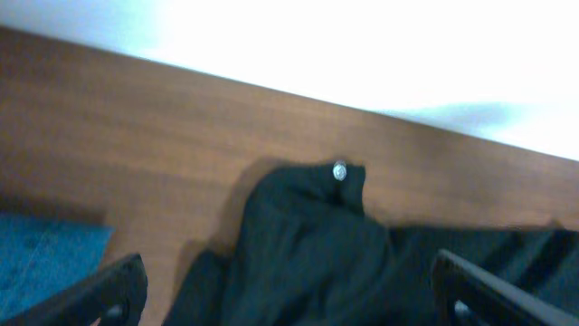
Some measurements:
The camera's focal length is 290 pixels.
(1) Tell me the distance from the viewpoint to the surface at x=56, y=86. Give it in centimetres. Round it.
Solution: Roughly 34 centimeters.
(2) Guess how far the surface at x=498, y=225 is from the lens. Give it in centimetres. Round it.
Solution: Roughly 44 centimeters from the viewpoint.
(3) Estimate depth: the surface at x=422, y=63. Give it in centimetres. Round it.
Solution: That's 35 centimeters.
(4) Is the surface at x=361, y=263 nearer to the camera than the surface at x=450, y=271, or the other way round?
Solution: The surface at x=450, y=271.
(5) What's the distance from my viewpoint to the surface at x=489, y=99, in centimetres? Round it.
Solution: Close to 40 centimeters.
(6) The surface at x=56, y=86 from the surface at x=422, y=63, distance, in centimetres? Round it.
Solution: Best guess: 44 centimeters.
(7) At what distance from the camera does the surface at x=256, y=223 appear, in centimetres? Round it.
Solution: It's about 33 centimeters away.
